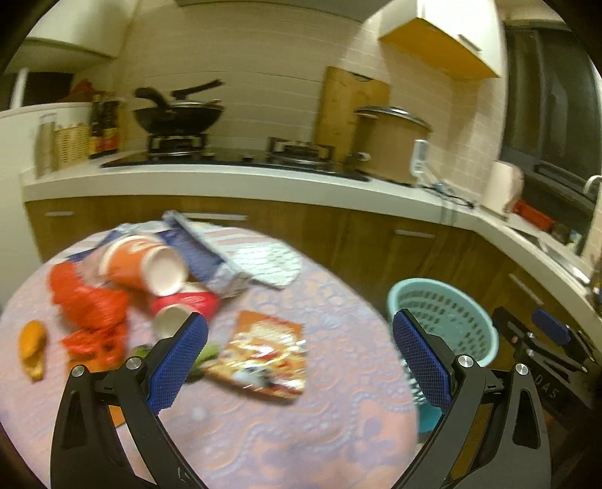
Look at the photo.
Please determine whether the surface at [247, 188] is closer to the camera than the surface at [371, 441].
no

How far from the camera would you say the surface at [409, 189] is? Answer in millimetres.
619 millimeters

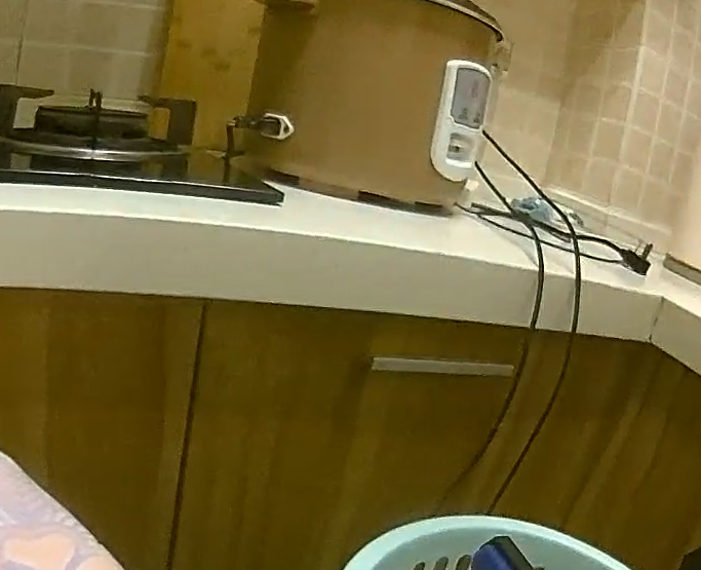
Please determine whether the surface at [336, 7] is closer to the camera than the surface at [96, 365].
no

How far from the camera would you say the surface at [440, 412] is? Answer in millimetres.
530 millimeters

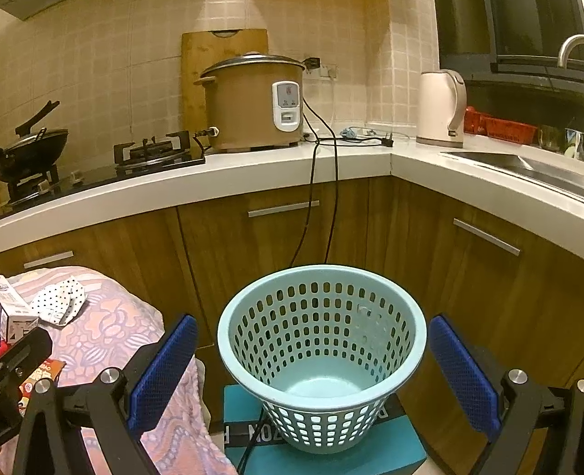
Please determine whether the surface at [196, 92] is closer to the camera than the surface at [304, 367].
no

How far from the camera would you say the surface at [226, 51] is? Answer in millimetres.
828 millimeters

